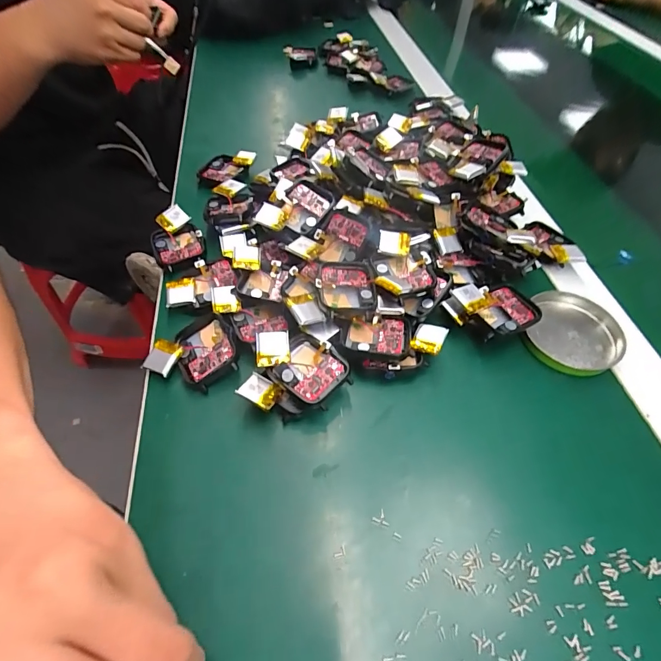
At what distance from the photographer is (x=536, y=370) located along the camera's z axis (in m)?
0.255

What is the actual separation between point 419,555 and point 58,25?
1.988ft

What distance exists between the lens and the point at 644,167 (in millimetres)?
1129

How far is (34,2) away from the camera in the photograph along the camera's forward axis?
0.421 metres

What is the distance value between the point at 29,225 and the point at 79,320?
0.679 meters

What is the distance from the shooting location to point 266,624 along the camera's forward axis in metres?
0.175

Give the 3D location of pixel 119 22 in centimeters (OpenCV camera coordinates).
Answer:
(-23.7, -34.7, 45.2)

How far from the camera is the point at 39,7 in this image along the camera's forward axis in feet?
1.379

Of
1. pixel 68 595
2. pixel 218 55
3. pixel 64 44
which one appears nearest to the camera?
pixel 68 595

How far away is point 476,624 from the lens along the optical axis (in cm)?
17.4

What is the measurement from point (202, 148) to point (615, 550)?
467 millimetres

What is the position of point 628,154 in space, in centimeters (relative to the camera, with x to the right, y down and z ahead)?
(86.6, -51.2, 111.8)

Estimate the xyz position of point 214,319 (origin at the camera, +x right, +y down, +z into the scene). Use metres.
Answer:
(-0.075, -0.007, 0.258)

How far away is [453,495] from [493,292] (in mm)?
136

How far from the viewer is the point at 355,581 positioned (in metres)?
0.184

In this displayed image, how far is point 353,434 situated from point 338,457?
16 mm

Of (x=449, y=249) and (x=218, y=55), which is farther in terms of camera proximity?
(x=218, y=55)

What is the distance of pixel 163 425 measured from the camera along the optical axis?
22.9 cm

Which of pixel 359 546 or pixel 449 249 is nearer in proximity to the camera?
pixel 359 546

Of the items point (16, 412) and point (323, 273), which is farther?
point (323, 273)

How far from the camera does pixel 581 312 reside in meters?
0.280

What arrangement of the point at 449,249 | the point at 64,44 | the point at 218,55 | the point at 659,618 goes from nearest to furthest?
the point at 659,618, the point at 449,249, the point at 64,44, the point at 218,55

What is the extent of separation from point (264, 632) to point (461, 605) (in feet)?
0.291
